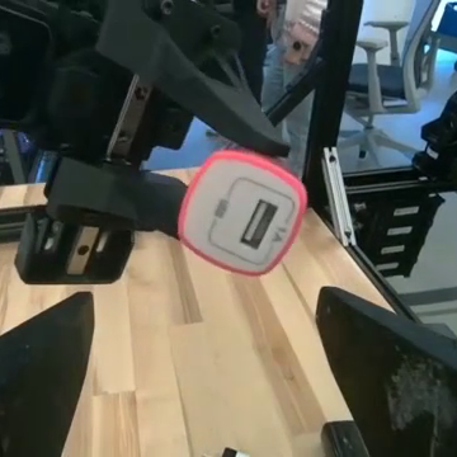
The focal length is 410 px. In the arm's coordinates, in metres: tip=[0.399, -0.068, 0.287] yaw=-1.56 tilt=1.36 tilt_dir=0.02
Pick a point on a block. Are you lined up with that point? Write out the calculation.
Block: pixel (243, 213)
Spot straight below the gripper: (210, 304)
Offset right in the picture ≈ 0.008 m
Offset up in the picture ≈ 0.005 m
Picture right, in the arm's axes = (cos(yaw), sin(yaw)) = (cos(-1.56), sin(-1.56)) = (0.011, -1.000)
Picture up, in the arm's axes = (-sin(yaw), cos(yaw)) = (1.000, 0.011)
Move = offset right × picture right + offset up × picture up = 0.008 × (0.011, -1.000) + 0.005 × (1.000, 0.011) = (0.005, -0.008) m
Goal = tip + move = (0.399, -0.068) + (0.005, -0.008) = (0.404, -0.076) m
Distance to move = √(0.005² + (-0.008)²) = 0.009 m
Lined up (within 0.02 m)? 0.009 < 0.02, so yes
